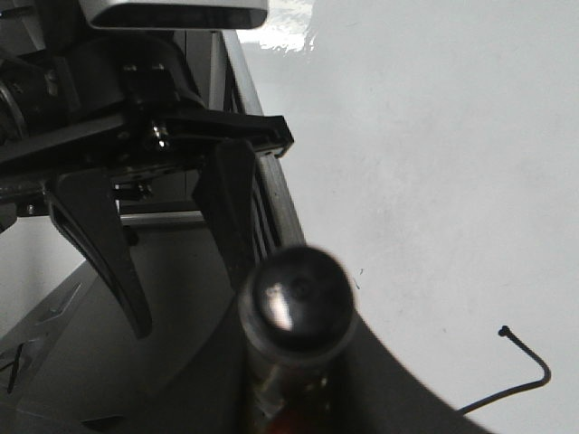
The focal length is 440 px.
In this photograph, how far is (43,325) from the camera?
0.484m

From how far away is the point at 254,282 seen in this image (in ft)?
0.246

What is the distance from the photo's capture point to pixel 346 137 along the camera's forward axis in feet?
1.311

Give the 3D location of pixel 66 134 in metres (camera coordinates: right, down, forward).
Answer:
(-0.088, -0.028, 0.173)

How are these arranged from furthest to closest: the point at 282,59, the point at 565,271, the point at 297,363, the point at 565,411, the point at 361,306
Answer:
the point at 282,59, the point at 361,306, the point at 565,271, the point at 565,411, the point at 297,363

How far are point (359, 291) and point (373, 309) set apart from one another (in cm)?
1.8

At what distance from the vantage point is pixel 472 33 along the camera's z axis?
0.375 m

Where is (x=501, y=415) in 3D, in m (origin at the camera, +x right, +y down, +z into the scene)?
(0.114, 0.114, 0.244)

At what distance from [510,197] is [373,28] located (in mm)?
237

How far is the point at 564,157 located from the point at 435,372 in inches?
6.38

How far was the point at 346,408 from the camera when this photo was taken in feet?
0.228

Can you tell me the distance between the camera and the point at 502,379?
0.252m

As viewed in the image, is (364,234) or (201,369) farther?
(364,234)

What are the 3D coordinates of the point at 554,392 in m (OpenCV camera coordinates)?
(0.139, 0.099, 0.237)

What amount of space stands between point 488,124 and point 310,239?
0.530 ft

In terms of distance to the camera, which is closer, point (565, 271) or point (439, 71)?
point (565, 271)

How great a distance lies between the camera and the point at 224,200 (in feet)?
0.654

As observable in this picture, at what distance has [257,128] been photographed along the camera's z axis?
0.218 metres

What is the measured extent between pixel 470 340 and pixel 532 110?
169 mm

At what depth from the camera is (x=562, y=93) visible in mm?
312

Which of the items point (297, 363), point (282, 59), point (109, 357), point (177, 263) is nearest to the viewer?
point (297, 363)

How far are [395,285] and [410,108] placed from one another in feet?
0.509

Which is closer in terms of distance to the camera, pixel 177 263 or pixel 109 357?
pixel 109 357
